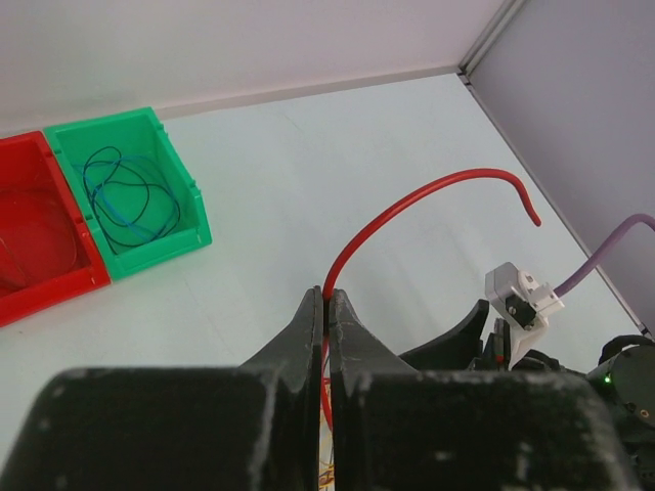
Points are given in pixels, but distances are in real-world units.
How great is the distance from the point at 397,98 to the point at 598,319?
0.533m

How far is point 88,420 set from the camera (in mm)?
32

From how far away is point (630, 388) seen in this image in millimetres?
262

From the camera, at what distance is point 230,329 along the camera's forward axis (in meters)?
0.485

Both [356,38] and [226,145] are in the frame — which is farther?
[356,38]

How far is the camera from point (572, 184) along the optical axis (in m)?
0.792

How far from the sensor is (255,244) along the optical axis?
0.543 m

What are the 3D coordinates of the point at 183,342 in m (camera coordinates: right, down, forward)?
(-0.171, 0.109, 0.462)

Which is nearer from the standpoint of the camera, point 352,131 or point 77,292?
point 77,292

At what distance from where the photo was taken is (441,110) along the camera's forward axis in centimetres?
78.7

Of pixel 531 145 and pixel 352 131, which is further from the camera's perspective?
pixel 531 145

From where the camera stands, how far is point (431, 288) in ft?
1.976

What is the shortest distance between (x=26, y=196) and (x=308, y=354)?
1.752 feet

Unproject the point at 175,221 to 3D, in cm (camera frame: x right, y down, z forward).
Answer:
(-20.2, -3.5, 51.9)

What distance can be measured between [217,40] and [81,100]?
19.8 centimetres

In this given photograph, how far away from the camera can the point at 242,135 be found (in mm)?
614

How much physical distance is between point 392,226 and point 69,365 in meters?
0.456
